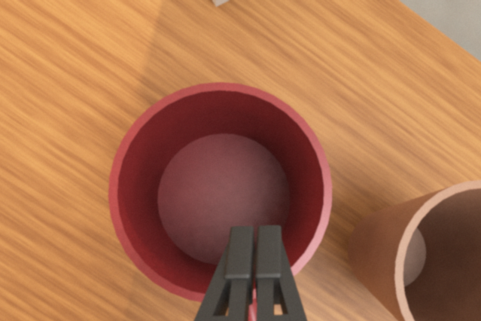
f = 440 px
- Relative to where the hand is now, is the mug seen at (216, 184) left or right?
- Left
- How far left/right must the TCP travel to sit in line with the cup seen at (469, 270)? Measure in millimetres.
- 99 mm to the right
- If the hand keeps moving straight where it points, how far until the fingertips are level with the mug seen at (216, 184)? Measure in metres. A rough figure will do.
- 0.12 m
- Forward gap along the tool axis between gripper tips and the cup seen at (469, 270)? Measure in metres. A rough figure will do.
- 0.07 m
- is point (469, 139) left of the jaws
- No
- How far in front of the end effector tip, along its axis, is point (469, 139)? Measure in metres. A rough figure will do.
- 0.15 m
